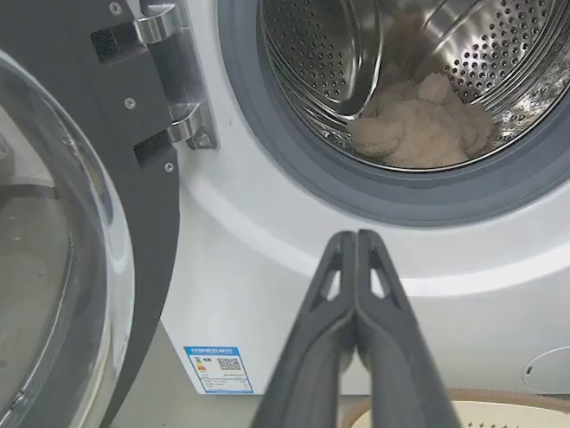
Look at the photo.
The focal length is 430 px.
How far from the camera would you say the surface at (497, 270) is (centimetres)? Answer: 41.8cm.
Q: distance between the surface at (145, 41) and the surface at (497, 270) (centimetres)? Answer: Approximately 38.1cm.
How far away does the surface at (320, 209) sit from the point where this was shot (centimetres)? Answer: I'd estimate 42.1cm.
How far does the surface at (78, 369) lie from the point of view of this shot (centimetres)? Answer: Close to 26.5cm.
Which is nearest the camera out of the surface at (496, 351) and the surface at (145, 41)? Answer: Going with the surface at (145, 41).
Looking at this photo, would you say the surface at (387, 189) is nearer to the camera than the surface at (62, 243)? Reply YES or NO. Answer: NO.
